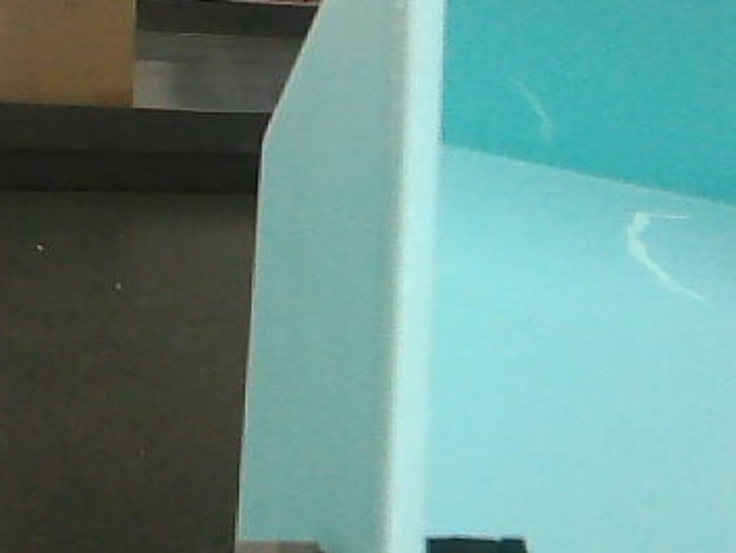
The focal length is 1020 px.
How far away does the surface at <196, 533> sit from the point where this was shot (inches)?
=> Approximately 24in.
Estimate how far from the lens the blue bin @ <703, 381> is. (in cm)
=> Approximately 24cm.
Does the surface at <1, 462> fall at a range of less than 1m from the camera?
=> Yes.
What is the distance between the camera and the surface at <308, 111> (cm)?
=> Approximately 19cm.
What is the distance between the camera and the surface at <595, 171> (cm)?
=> Approximately 25cm.
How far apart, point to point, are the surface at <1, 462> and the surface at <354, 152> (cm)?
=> Approximately 54cm.
